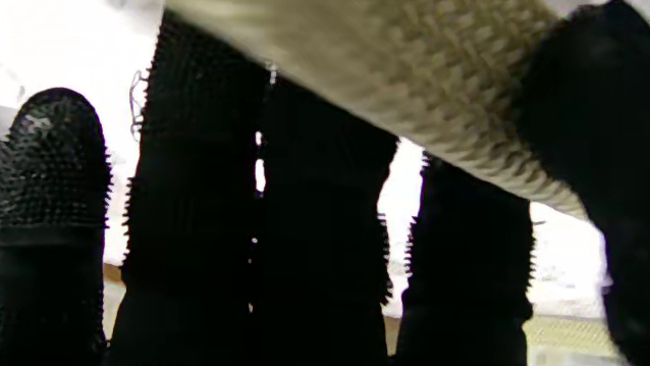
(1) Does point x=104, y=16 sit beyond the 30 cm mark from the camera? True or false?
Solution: false
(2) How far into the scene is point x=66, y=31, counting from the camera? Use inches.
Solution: 5.5 in
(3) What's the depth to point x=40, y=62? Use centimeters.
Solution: 15.8 cm
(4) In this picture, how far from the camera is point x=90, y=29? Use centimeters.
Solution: 13.9 cm
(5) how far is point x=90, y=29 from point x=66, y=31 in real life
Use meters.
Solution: 0.007 m
